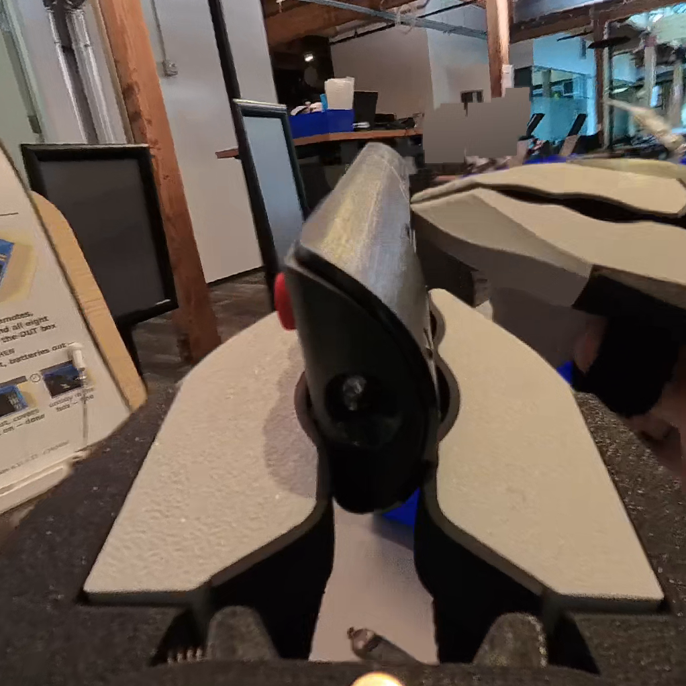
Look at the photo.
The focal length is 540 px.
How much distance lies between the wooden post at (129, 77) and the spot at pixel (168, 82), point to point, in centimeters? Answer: 251.2 cm
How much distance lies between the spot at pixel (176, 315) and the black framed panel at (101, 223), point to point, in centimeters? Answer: 240.0 cm
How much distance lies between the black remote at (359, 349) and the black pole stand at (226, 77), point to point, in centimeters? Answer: 213.5 cm
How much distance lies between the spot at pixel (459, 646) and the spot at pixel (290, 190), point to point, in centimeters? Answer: 95.3 cm
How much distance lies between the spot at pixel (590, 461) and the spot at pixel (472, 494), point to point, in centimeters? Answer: 2.0 cm
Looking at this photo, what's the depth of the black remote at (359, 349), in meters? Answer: 0.072 m
